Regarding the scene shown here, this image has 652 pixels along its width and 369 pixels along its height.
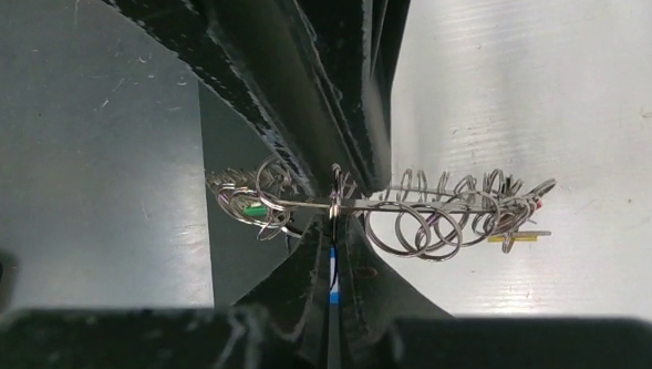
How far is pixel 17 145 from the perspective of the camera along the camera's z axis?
1.483ft

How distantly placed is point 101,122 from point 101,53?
0.200 ft

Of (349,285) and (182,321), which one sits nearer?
(182,321)

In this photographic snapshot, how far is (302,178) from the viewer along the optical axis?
13.2 cm

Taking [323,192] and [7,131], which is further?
[7,131]

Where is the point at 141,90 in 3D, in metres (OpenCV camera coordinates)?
(-0.158, -0.080, 0.408)

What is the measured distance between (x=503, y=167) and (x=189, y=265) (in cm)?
25.3

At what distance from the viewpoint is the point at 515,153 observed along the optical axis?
0.314m

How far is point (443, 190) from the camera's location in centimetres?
32.4

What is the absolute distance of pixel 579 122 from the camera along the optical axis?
0.301 meters

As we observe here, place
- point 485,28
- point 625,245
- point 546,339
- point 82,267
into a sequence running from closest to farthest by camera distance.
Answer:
point 546,339 → point 625,245 → point 485,28 → point 82,267

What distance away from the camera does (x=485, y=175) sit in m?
0.320

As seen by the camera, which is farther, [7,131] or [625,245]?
[7,131]

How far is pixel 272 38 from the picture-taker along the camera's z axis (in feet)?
0.319

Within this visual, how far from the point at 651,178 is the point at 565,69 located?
3.40 inches

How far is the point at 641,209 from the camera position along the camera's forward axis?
11.41 inches

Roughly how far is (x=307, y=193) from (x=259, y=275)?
24.6cm

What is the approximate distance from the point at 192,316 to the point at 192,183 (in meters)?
0.372

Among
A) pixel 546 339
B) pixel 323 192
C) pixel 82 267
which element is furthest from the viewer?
pixel 82 267

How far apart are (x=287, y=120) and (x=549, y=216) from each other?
0.824 feet

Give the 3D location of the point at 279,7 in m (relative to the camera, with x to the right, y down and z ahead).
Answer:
(-0.009, -0.035, 0.093)

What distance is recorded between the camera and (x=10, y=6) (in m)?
0.455

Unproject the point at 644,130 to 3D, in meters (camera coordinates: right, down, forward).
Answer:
(0.199, -0.034, 0.289)
